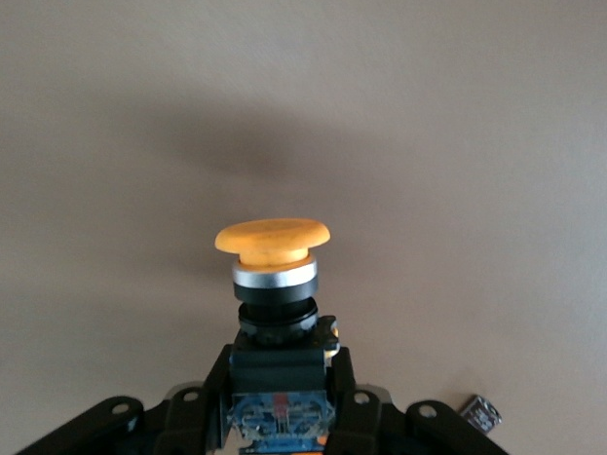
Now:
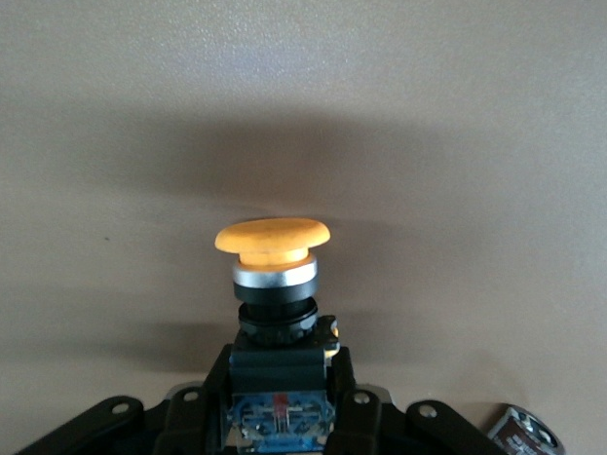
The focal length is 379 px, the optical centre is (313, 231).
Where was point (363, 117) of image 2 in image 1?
[437, 260]
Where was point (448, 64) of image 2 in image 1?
[475, 243]
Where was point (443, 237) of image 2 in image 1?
[461, 310]
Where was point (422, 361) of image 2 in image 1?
[441, 367]
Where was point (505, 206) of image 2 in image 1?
[489, 299]
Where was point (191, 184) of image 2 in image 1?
[358, 281]
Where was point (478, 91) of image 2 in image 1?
[485, 253]
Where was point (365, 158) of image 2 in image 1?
[434, 276]
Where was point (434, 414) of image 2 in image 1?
on the gripper
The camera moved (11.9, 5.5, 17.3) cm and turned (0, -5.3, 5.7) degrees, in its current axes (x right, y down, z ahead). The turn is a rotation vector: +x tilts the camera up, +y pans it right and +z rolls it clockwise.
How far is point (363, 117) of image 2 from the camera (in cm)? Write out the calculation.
In image 1: (437, 260)
Lens distortion: small
Without the rotation = (437, 260) rotated by (0, 5.3, -5.7) degrees = (479, 246)
Shift in y = 246 - 117 = 129 px
Pixels from centre = 246 - 231 = 15 px
Depth = (focal length × move down - pixels from centre × move ahead) / shift = (379 × 5.5 - 15 × 17.3) / 129 = (2084.5 - 259.5) / 129 = 1825 / 129 = 14.1 cm
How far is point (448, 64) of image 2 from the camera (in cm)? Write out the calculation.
In image 1: (475, 243)
Lens distortion: small
Without the rotation = (475, 243) rotated by (0, 5.3, -5.7) degrees = (519, 225)
Shift in y = 225 - 64 = 161 px
Pixels from centre = 225 - 231 = -6 px
Depth = (focal length × move down - pixels from centre × move ahead) / shift = (379 × 5.5 - (-6) × 17.3) / 161 = (2084.5 - (-103.8)) / 161 = 2188.3 / 161 = 13.6 cm
